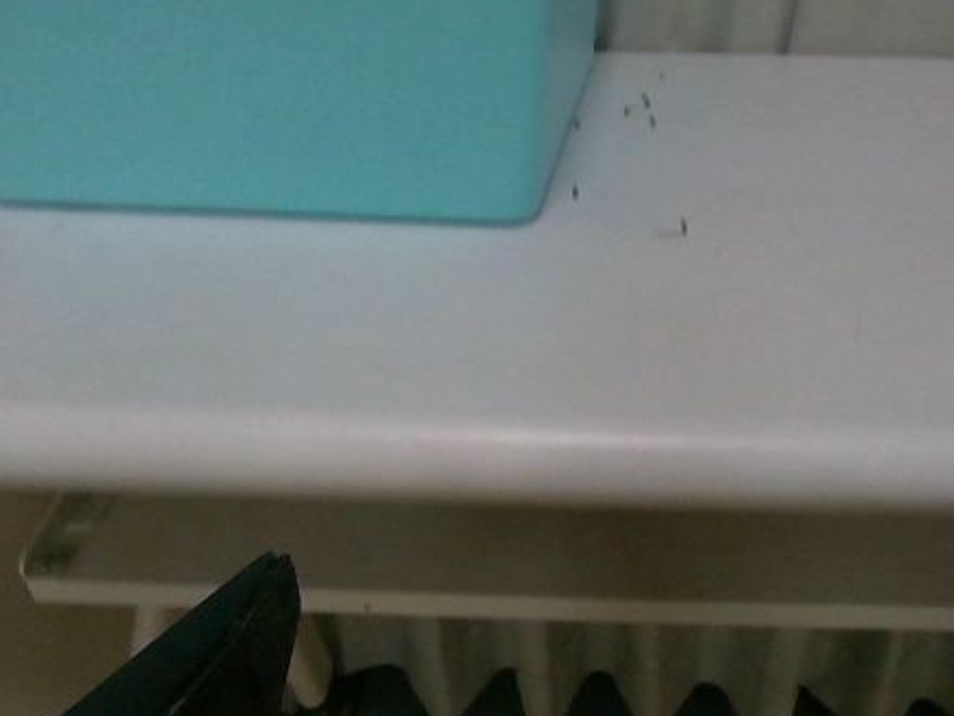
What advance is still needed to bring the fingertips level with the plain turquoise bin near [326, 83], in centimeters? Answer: About 27.0 cm
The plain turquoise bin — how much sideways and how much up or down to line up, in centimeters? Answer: Left: 9.7 cm and up: 0.1 cm
